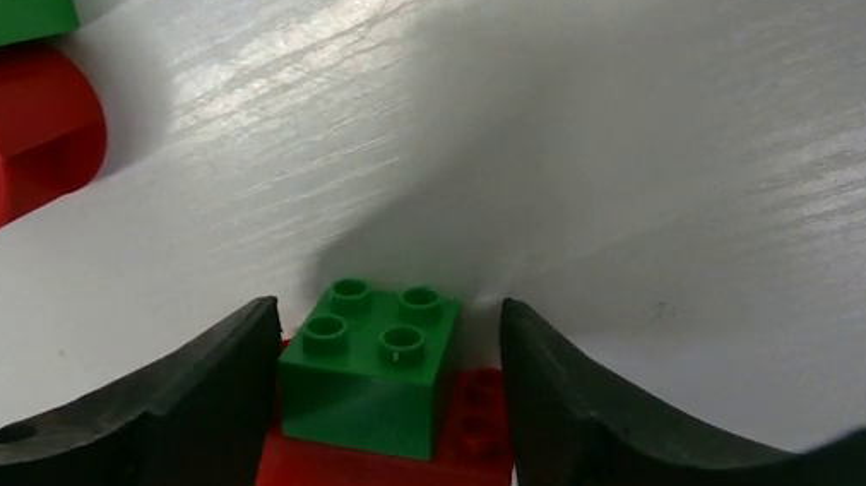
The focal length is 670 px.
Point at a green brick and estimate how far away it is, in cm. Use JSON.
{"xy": [367, 368], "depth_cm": 12.6}
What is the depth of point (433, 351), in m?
0.131
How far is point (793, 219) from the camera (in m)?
0.127
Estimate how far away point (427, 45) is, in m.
0.130
